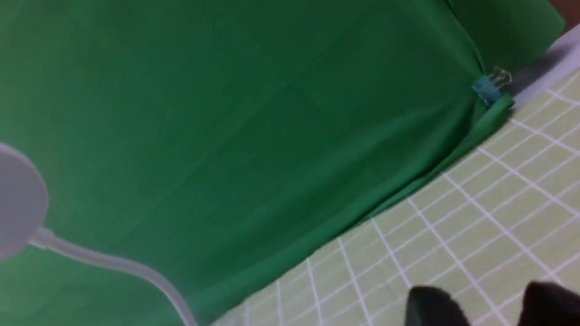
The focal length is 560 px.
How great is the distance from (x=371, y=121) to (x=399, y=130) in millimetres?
34

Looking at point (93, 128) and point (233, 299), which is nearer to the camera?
point (93, 128)

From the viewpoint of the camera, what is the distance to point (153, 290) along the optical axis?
0.708m

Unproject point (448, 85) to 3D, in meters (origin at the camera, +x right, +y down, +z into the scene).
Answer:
(0.185, -0.090, 0.662)

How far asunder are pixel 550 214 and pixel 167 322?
0.467 meters

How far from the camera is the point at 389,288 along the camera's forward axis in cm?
53.6

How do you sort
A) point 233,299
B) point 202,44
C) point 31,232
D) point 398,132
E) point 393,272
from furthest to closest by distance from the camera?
point 233,299, point 398,132, point 202,44, point 393,272, point 31,232

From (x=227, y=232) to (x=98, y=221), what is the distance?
0.507 feet

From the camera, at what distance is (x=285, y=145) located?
663mm

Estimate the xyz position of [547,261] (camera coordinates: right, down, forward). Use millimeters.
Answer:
(199, 76, 436)

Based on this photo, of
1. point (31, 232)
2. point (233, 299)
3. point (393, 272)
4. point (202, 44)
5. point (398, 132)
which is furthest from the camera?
point (233, 299)

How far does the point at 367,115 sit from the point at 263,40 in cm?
15.0

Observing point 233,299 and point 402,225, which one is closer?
point 402,225

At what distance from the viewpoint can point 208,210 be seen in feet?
2.218

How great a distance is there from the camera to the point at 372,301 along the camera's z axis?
537 mm

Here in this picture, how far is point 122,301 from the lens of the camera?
2.318 feet

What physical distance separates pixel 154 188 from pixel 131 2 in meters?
0.211

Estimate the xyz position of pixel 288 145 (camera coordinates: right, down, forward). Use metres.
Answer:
(-0.002, -0.021, 0.663)

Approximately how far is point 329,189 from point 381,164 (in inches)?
2.75

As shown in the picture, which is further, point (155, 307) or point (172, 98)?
point (155, 307)

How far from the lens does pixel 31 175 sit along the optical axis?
35.7 centimetres

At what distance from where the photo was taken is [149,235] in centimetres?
67.6

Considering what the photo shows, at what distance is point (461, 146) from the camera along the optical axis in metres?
0.663
